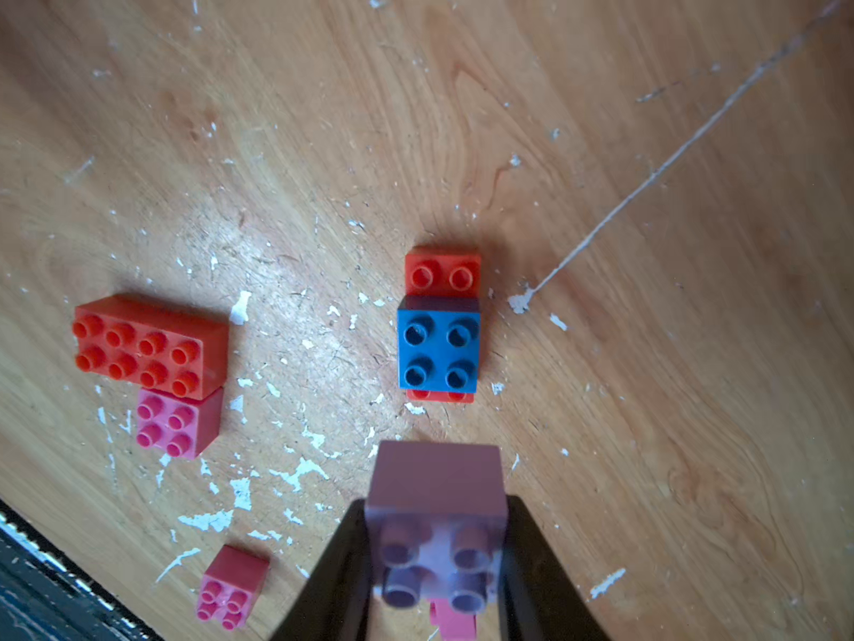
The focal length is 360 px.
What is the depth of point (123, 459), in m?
0.220
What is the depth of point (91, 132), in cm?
16.6
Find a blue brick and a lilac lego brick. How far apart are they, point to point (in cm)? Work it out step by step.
Blue brick: at (438, 323), depth ≈ 13.6 cm
Lilac lego brick: at (434, 503), depth ≈ 8.2 cm
Offset in the image plane ≈ 3.7 cm
Depth offset = 13.6 - 8.2 = 5.4 cm
Distance = sqrt(offset in the image plane^2 + depth offset^2) = sqrt(3.7^2 + 5.4^2) = 6.5 cm
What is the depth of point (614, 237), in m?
0.158
